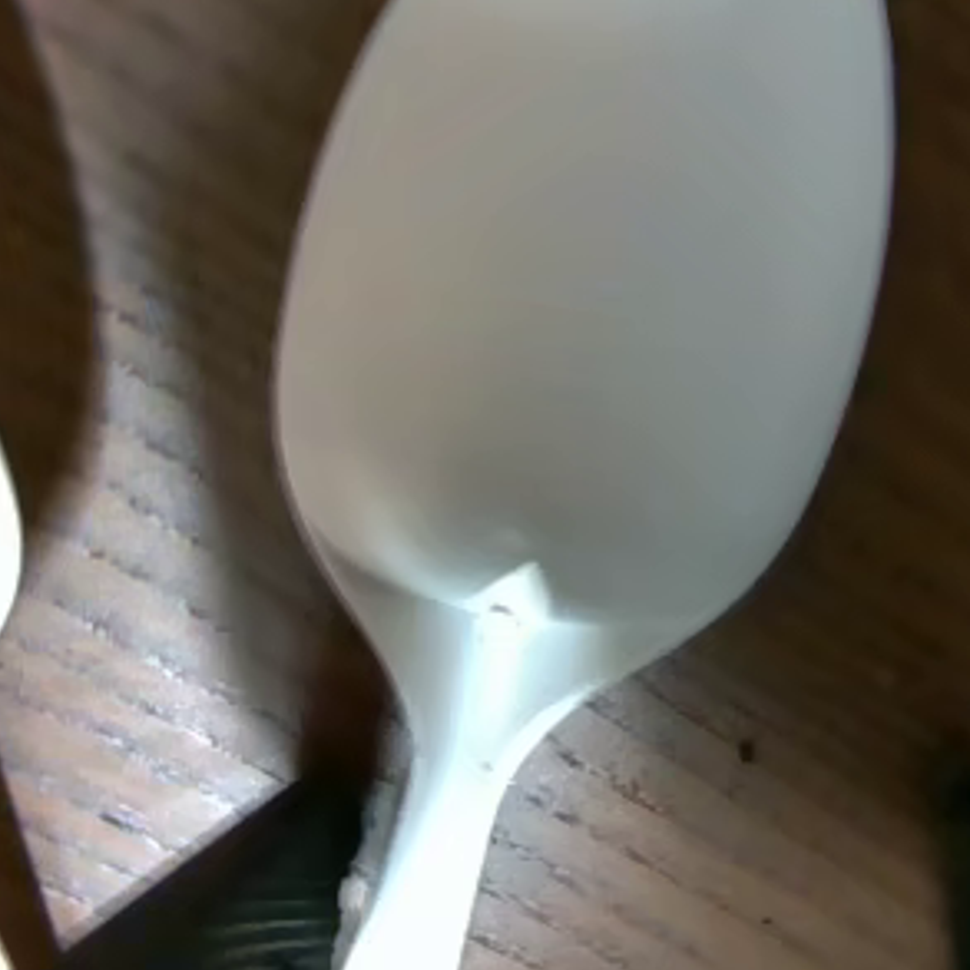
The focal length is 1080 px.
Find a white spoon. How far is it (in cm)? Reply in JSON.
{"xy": [597, 226], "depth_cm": 6.7}
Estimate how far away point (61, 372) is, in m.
0.076
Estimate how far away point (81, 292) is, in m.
0.073
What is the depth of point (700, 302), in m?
0.070
